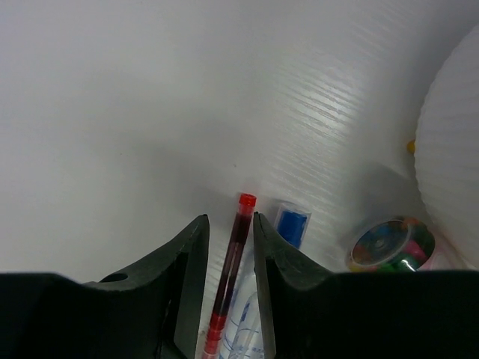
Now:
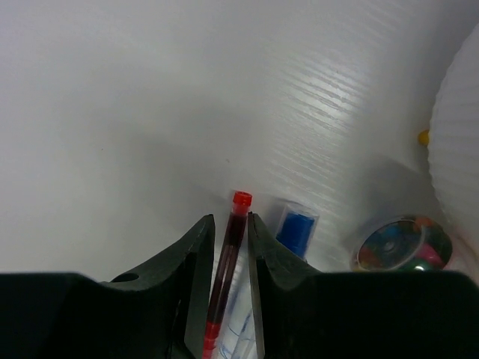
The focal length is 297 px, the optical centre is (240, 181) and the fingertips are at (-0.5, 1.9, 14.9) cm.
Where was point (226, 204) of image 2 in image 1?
[233, 204]
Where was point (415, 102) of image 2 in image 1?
[403, 115]
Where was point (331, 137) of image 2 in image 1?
[328, 145]
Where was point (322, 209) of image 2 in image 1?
[319, 211]
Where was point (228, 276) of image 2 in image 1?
[234, 271]
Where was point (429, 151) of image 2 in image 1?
[416, 158]
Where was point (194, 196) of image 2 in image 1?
[198, 198]
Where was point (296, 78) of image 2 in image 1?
[297, 93]
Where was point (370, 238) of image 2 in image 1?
[364, 237]
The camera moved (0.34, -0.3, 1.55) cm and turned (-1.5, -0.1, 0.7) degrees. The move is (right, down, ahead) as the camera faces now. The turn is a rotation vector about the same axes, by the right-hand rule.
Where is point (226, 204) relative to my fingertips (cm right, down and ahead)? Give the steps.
Same point in image 1: (233, 204)
Lens distortion: small
Without the rotation = (233, 204) rotated by (1.5, 0.1, -0.7) degrees = (234, 196)
Disparity in x = 234 - 226 = 8 px, too small to triangulate
Estimated depth ≈ 15.7 cm
Right of the camera = (x - centre x) · depth / focal length = (226 - 240) · 15.7 / 297 = -0.7 cm
Down from the camera = (y - centre y) · depth / focal length = (204 - 181) · 15.7 / 297 = 1.2 cm
Offset = (right, down, depth) - fingertips = (-0.7, 1.2, 15.7) - (-0.5, 1.9, 14.9) = (-0.2, -0.7, 0.8) cm
Between the fingers? maybe
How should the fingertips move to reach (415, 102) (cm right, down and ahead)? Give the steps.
Same point in image 1: (403, 115)
Lens distortion: small
Without the rotation = (403, 115) rotated by (1.5, 0.1, -0.7) degrees = (404, 105)
Disparity in x = 404 - 415 = -11 px
Pixels from centre = 404 - 240 = 164 px
Depth = (focal length · move right - pixels from centre · move ahead) / disparity = (297 · 0.34 - 164 · 1.55) / (-11) = (100.98 - 254.2) / (-11) = -153.22 / (-11) = 13.9 cm
Right of the camera = (x - centre x) · depth / focal length = (415 - 240) · 13.9 / 297 = 8.2 cm
Down from the camera = (y - centre y) · depth / focal length = (102 - 181) · 13.9 / 297 = -3.7 cm
Offset = (right, down, depth) - fingertips = (8.2, -3.7, 13.9) - (-0.5, 1.9, 14.9) = (8.7, -5.6, -1.0) cm
Between the fingers? no
